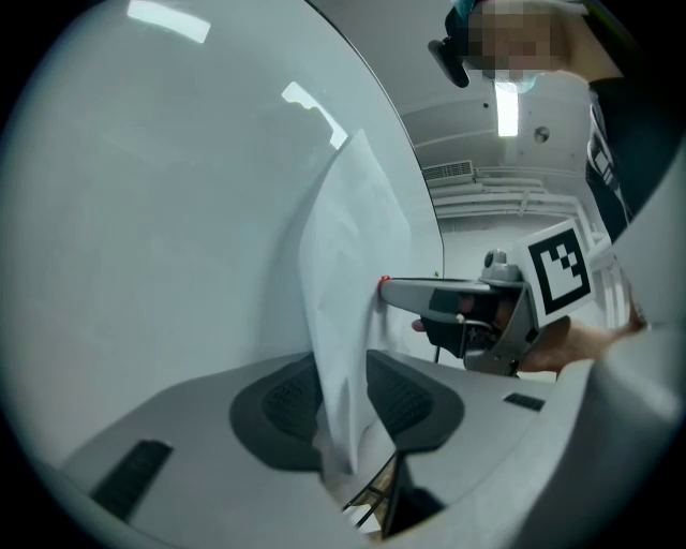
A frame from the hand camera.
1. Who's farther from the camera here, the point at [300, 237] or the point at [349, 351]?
The point at [349, 351]
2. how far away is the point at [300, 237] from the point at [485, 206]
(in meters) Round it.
2.47 m
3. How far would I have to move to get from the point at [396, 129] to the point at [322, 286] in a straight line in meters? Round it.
0.40 m
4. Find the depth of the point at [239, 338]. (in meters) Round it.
0.06 m
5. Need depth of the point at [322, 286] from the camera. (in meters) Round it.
0.12 m
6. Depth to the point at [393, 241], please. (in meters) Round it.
0.21 m
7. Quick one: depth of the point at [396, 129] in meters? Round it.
0.29 m
